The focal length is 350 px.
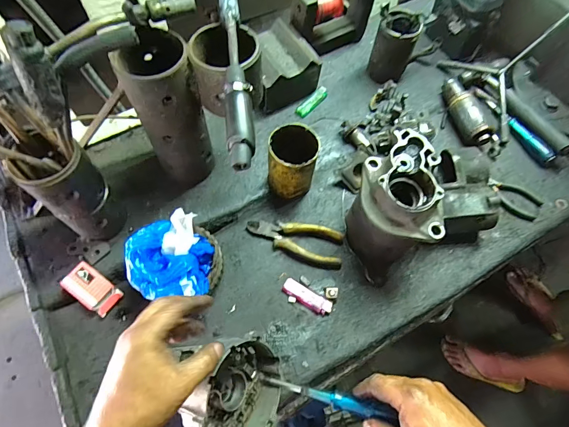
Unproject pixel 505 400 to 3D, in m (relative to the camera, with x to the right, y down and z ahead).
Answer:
(0.773, 0.653, 1.228)

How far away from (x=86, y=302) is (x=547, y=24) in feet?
2.907

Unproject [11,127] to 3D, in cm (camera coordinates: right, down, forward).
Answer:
(-31.2, -9.9, 40.2)

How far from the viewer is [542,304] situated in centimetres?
127.3

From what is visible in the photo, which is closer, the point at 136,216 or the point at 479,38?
the point at 136,216

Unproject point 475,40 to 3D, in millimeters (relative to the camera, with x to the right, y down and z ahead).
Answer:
(389, -351, 714)

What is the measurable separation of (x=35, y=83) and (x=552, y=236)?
1.598 m

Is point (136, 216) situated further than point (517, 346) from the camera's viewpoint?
No

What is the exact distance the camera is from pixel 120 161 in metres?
0.610

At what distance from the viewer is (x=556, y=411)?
117.2 cm

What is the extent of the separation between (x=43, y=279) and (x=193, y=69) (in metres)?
0.379

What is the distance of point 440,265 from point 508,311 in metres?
0.995

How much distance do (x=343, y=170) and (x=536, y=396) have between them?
1186mm

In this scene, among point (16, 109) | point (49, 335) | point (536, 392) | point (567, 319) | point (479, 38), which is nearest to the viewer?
point (16, 109)

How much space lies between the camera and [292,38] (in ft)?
2.101

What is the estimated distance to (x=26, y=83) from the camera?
33.1cm

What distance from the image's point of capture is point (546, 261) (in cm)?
136.7

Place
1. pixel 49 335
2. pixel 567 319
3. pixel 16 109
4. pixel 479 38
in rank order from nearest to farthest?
pixel 16 109
pixel 49 335
pixel 479 38
pixel 567 319

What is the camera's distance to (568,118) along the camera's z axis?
64.9 cm

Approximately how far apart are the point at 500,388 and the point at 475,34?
1.170 metres

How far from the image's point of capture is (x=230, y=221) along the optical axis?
58.6 centimetres

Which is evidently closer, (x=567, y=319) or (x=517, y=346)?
(x=567, y=319)

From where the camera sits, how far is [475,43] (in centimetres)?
71.8
